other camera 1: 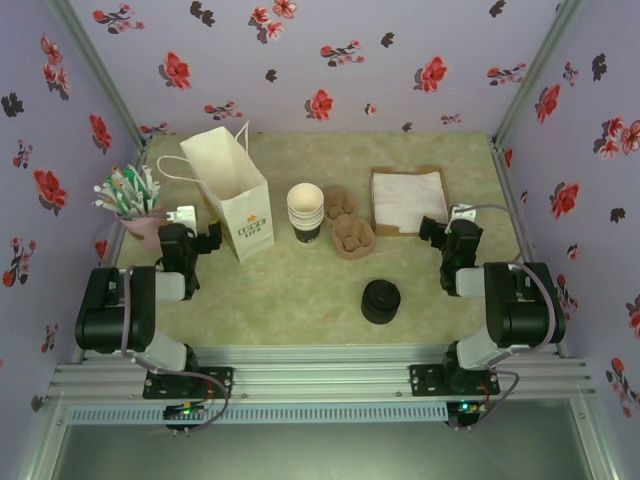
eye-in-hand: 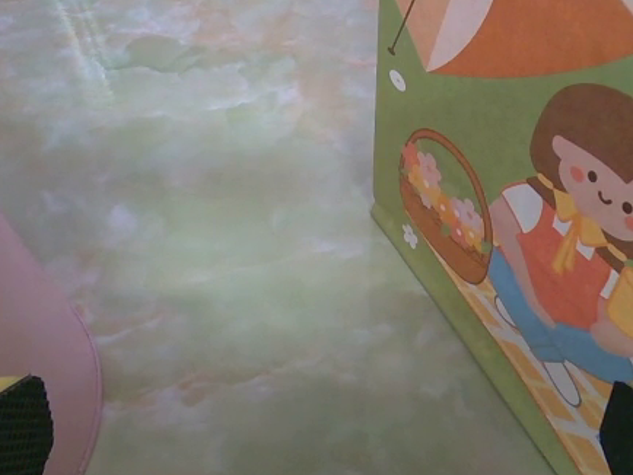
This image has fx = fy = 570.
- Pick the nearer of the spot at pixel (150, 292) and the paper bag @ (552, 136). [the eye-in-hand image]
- The paper bag @ (552, 136)
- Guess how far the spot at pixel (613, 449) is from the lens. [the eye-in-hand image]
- Approx. 94 millimetres
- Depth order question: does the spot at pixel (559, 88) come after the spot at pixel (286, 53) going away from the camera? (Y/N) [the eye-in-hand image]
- N
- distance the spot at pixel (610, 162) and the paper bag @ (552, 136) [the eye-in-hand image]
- Approx. 13 millimetres
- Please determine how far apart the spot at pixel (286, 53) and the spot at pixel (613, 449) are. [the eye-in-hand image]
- Approx. 215 millimetres
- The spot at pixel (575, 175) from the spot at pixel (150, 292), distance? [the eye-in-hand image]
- Approx. 138 millimetres
